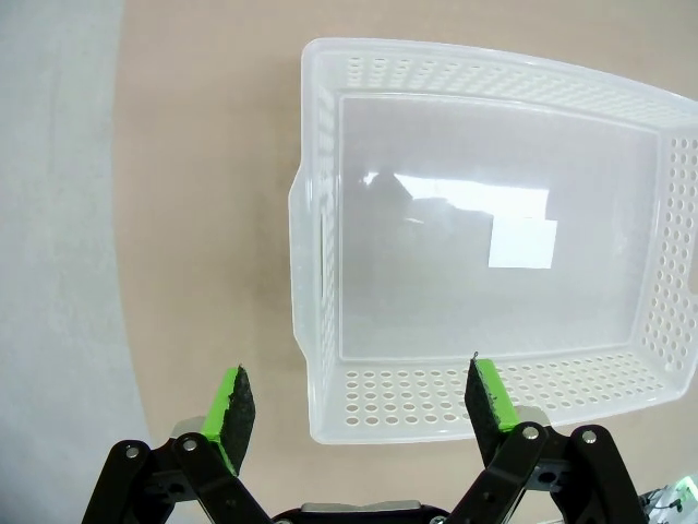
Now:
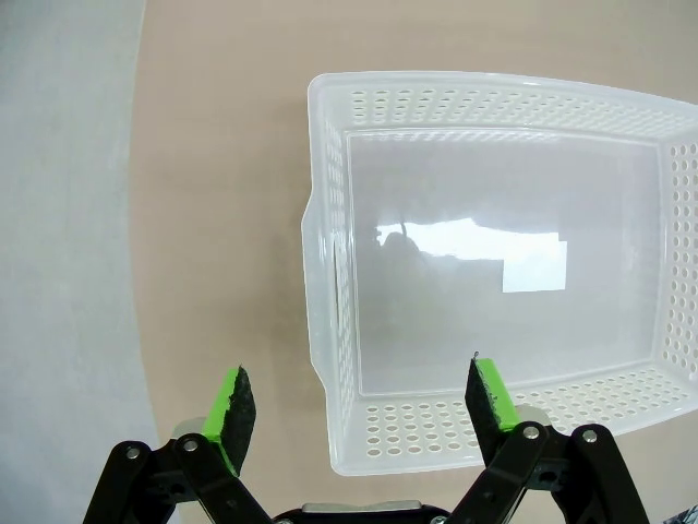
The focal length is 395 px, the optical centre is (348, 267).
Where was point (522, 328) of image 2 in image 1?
[505, 302]
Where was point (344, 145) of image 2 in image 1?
[336, 107]
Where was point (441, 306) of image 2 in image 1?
[425, 275]
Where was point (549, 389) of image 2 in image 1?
[527, 364]
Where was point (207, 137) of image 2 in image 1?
[193, 92]
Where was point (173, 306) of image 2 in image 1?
[155, 265]
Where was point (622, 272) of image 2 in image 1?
[609, 256]
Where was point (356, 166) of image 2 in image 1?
[347, 129]
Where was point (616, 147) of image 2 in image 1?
[617, 131]
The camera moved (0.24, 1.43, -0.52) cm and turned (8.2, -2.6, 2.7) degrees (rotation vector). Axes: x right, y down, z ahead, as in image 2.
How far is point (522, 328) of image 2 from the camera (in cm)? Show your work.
Same point in image 1: (505, 302)
Lens distortion: too large to triangulate
Depth ≈ 26.8 cm
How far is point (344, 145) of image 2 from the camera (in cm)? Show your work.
Same point in image 1: (336, 107)
Lens distortion: too large to triangulate
Depth ≈ 25.5 cm
